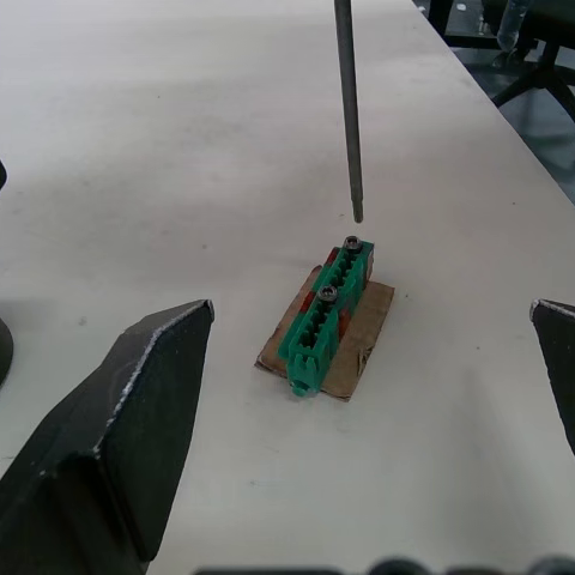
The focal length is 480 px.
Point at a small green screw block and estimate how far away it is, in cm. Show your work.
Location: (314, 336)
Edge pixels: (302, 305), (348, 325)
Span in pixels = √((348 − 302)² + (325 − 305)²) = 50 px
True span ≈ 1.4 cm
Depth = focal length × true span / span in pixels = 480 × 1.4 / 50 = 13.4 cm
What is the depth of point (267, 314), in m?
0.14
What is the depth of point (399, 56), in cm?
27.2
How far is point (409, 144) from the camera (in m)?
0.21
